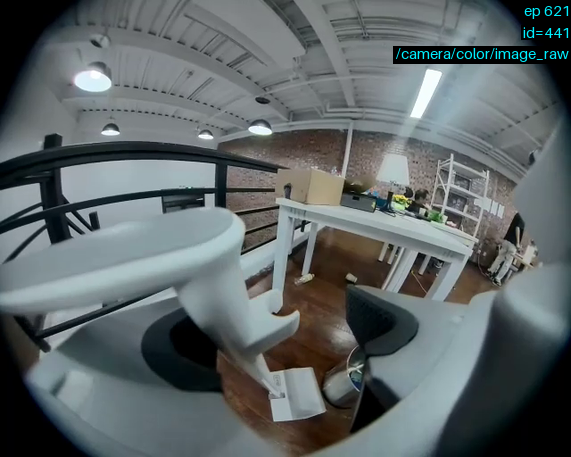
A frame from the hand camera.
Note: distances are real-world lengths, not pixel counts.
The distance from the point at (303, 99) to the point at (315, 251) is 3.57m.
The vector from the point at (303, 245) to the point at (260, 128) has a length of 2.55m.
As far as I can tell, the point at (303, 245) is 1.96m from the camera.
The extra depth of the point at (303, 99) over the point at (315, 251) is 0.82m.
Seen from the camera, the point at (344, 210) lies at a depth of 0.55m.
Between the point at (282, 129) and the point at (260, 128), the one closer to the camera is the point at (260, 128).
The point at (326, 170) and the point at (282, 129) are 1.93m apart.
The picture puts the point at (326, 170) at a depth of 3.28m.
